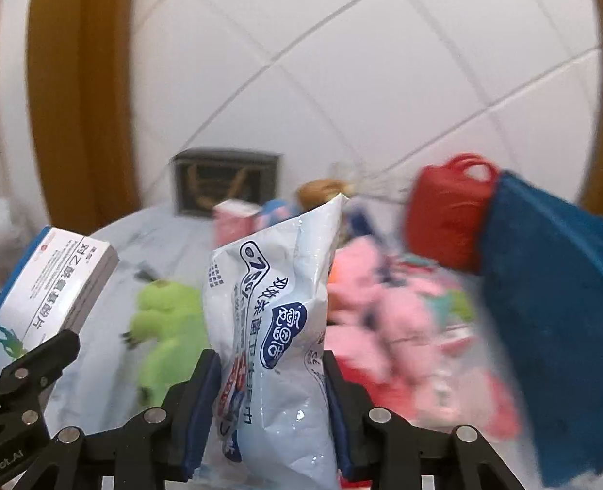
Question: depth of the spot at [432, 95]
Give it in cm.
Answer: 66.3

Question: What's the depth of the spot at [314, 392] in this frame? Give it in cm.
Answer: 8.2

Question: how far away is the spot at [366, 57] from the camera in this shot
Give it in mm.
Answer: 646

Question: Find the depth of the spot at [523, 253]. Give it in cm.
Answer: 43.2

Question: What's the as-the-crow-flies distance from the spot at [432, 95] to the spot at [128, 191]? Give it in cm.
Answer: 92.3

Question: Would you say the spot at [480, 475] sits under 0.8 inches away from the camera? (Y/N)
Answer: N

